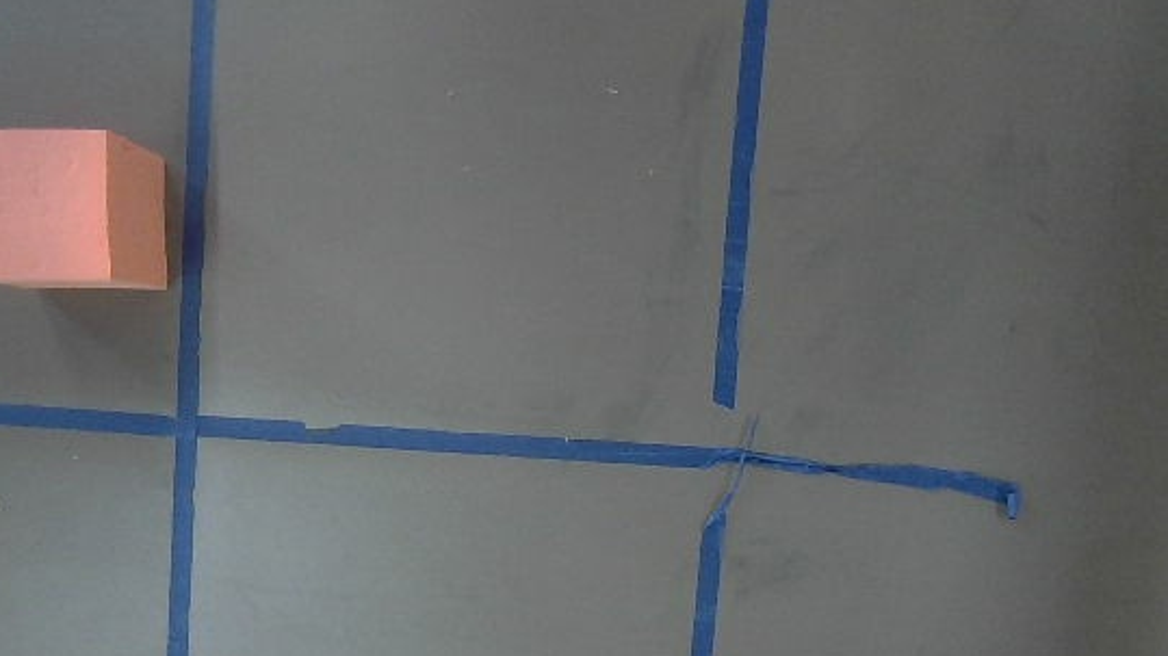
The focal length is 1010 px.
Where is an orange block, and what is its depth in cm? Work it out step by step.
Pixel: (59, 204)
Opposite edges: (60, 130), (60, 286)
Size in the image = 286 − 130 = 156 px
Actual size ≈ 6.0 cm
Distance = focal length × actual size / size in the image = 1010 × 6.0 / 156 = 38.8 cm
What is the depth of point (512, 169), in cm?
43.8
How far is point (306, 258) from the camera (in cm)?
44.6
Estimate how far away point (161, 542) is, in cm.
46.2
